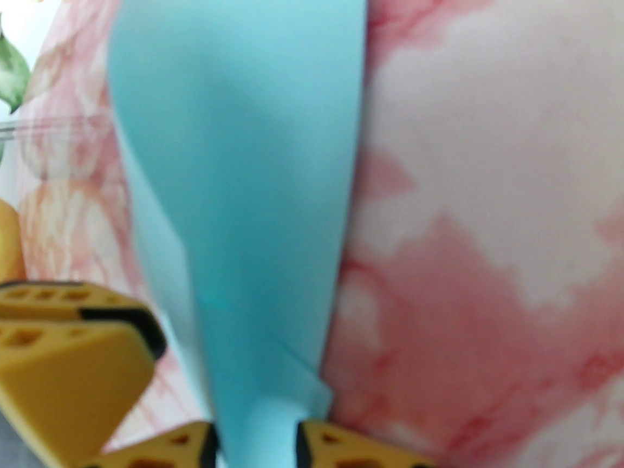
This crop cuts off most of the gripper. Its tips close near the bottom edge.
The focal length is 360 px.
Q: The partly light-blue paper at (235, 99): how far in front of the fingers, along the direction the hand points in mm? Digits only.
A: 39
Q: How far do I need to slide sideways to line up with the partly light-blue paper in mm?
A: left by 8
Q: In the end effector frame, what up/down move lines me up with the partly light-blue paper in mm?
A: up by 83
